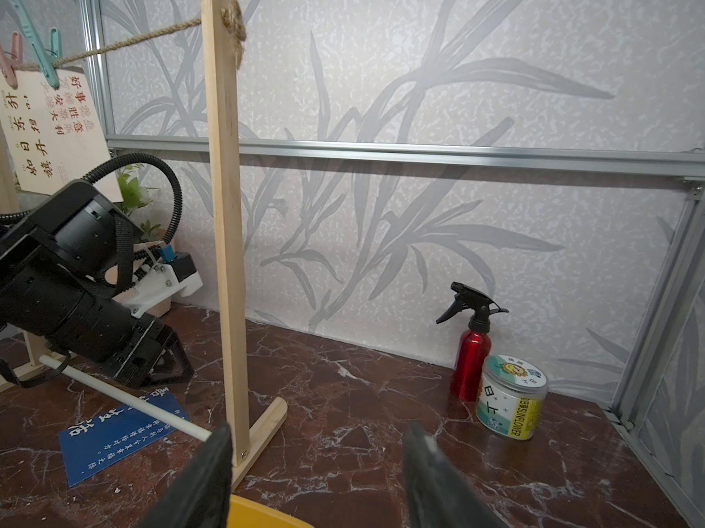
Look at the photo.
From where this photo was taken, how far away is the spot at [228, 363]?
30.6 centimeters or so.
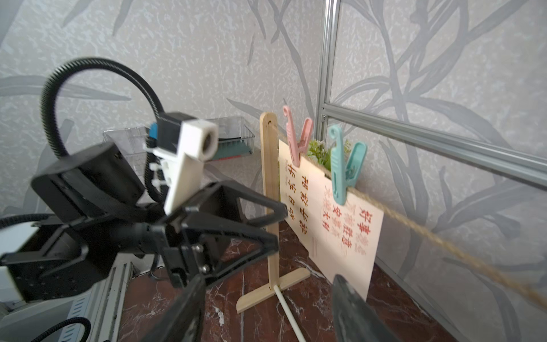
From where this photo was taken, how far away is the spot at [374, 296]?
51.3 centimeters or so.
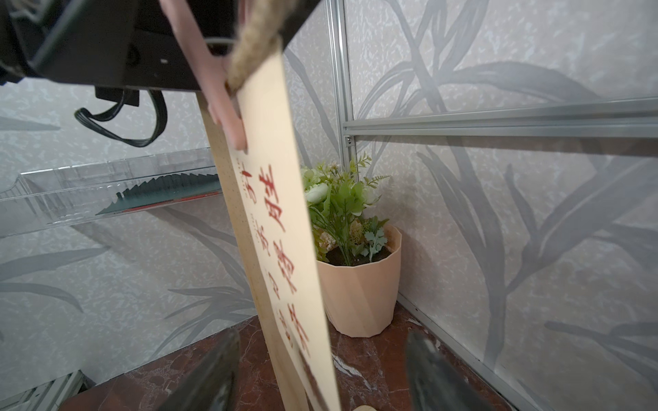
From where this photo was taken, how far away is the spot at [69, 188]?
42.8 centimeters or so.
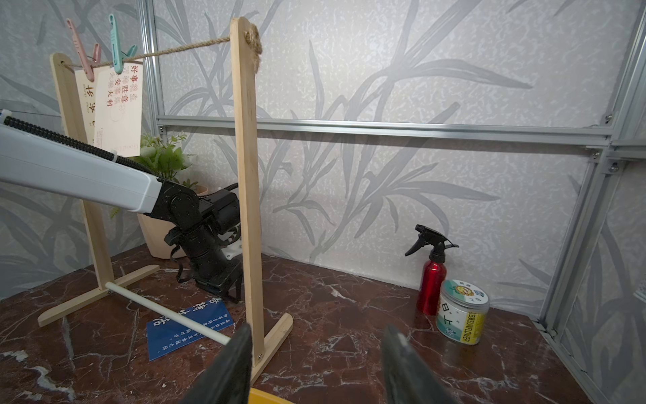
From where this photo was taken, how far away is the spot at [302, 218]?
72.7 centimeters or so.
